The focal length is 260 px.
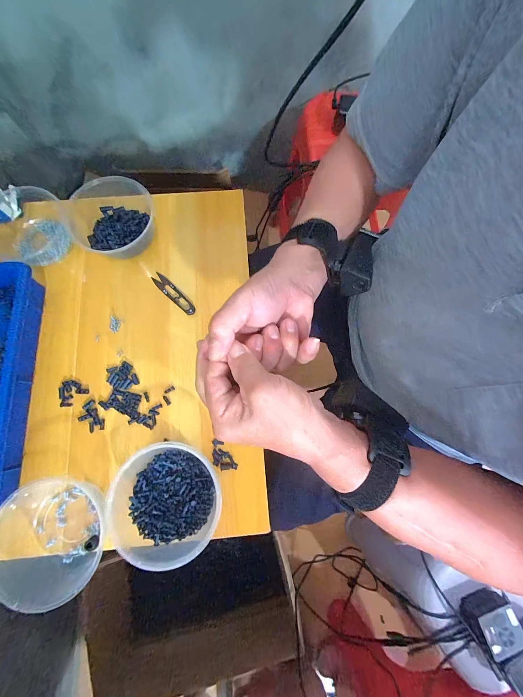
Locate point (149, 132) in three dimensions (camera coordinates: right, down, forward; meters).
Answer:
(-0.328, -0.635, 0.750)

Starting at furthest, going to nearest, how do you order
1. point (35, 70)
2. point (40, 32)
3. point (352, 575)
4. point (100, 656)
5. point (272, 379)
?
point (352, 575)
point (100, 656)
point (35, 70)
point (40, 32)
point (272, 379)

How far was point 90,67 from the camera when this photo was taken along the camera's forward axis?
0.55 metres

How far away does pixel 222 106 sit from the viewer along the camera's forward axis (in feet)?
2.30

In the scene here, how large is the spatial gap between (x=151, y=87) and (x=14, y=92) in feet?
0.96

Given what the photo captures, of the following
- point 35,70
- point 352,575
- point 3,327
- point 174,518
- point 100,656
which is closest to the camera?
point 174,518

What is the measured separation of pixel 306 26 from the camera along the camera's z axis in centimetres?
56.2

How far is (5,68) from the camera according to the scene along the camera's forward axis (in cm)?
51.8

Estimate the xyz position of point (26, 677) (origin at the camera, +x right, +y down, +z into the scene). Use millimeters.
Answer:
(-643, 903, 699)

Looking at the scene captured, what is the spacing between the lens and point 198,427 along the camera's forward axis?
397mm

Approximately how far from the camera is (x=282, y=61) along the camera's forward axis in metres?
0.61

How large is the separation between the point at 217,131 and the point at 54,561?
105.1 centimetres

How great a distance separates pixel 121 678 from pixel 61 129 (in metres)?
1.36

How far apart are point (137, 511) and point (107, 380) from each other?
195 mm

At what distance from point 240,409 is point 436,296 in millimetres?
192

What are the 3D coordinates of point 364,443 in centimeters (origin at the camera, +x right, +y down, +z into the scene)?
(8.4, 7.8, 20.8)

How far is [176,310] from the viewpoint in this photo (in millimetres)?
435

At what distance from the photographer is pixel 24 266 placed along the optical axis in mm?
391

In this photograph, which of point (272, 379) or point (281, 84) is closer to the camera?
point (272, 379)

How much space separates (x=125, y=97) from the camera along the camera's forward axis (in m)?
0.63

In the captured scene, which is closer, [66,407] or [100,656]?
[66,407]

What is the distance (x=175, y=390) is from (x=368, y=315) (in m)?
0.31

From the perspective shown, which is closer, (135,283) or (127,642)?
(135,283)
